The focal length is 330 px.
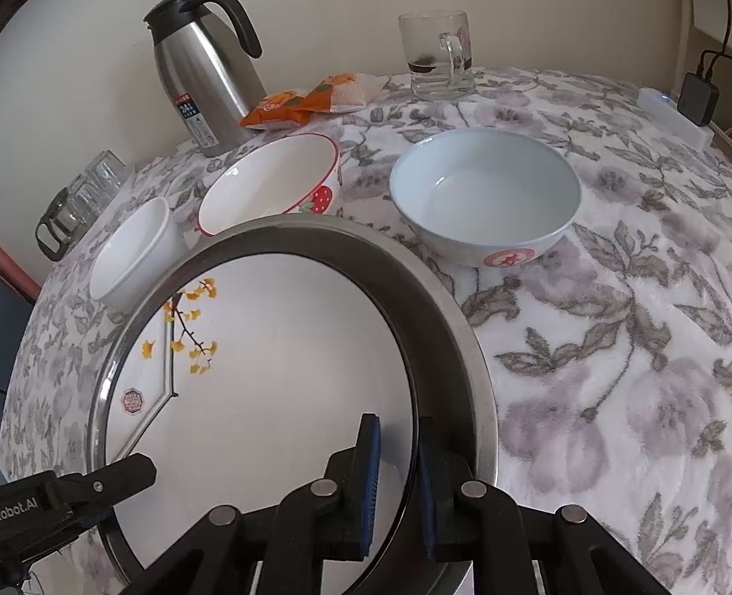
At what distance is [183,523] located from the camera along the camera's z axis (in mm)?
125

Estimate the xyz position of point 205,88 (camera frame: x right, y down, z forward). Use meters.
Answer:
(-0.217, -0.286, 0.340)

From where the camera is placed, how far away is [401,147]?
0.298m

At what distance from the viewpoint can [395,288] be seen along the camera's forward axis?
0.137 metres

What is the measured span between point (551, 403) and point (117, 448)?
0.823ft

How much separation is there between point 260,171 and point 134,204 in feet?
1.218

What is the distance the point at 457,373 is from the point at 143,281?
0.259 metres

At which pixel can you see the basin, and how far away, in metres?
(455, 335), 0.116 metres

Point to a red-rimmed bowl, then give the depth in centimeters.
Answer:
[272, 184], 27.6 centimeters

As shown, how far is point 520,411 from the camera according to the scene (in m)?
0.149

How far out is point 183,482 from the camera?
0.461 feet

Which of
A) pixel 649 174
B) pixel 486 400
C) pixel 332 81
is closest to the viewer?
pixel 486 400

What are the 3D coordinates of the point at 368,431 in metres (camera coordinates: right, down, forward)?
(0.001, 0.044, 0.103)

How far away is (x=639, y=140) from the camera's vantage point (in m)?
0.242

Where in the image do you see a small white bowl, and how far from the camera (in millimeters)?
(132, 254), 295 millimeters

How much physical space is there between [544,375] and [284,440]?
0.138 metres

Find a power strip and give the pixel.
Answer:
(676, 114)

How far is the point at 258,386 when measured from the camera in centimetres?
16.0

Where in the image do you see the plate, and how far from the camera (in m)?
(277,378), 0.158 m

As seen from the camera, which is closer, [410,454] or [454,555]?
[454,555]

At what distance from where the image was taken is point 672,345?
5.37 inches

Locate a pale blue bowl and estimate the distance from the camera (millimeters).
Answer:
(485, 195), 206 millimeters

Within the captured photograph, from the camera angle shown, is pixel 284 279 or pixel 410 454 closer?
pixel 410 454
